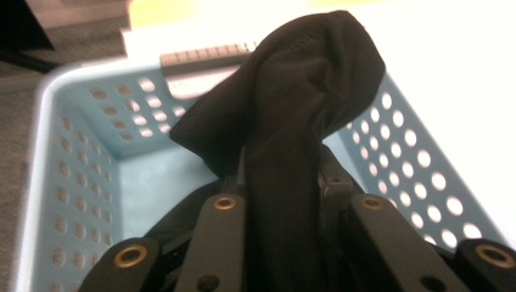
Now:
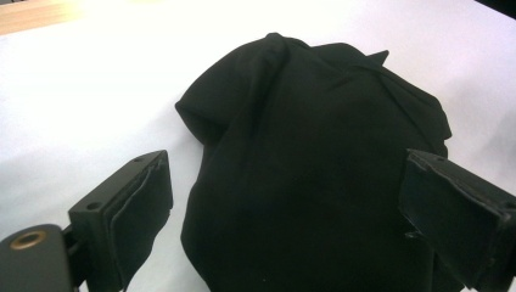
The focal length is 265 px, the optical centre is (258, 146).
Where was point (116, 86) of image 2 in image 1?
[392, 64]
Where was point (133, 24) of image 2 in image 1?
[389, 14]
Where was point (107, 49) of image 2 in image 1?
[377, 32]
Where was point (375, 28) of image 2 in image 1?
out of view
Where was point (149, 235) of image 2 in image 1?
on the gripper
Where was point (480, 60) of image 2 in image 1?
out of view
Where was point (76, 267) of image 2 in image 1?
on the gripper
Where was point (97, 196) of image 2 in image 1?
on the gripper
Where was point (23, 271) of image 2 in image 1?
on the gripper
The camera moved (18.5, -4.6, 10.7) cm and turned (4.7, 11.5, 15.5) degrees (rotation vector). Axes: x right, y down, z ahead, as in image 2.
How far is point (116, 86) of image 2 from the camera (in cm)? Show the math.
In image 1: (392, 64)
Lens distortion: small
Without the rotation = (392, 64) rotated by (-4.7, -11.5, -15.5) degrees = (308, 69)
Parallax in x = 308 - 116 = 192 px
Pixels from centre = 308 - 258 = 50 px
Depth = (focal length × move right - pixels from centre × move ahead) / parallax = (265 × 18.5 - 50 × 10.7) / 192 = (4902.5 - 535) / 192 = 4367.5 / 192 = 22.7 cm
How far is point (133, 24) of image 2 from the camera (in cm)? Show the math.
In image 1: (389, 14)
Lens distortion: small
Without the rotation = (389, 14) rotated by (-4.7, -11.5, -15.5) degrees = (293, 27)
Parallax in x = 293 - 133 = 160 px
Pixels from centre = 293 - 258 = 35 px
Depth = (focal length × move right - pixels from centre × move ahead) / parallax = (265 × 18.5 - 35 × 10.7) / 160 = (4902.5 - 374.5) / 160 = 4528 / 160 = 28.3 cm
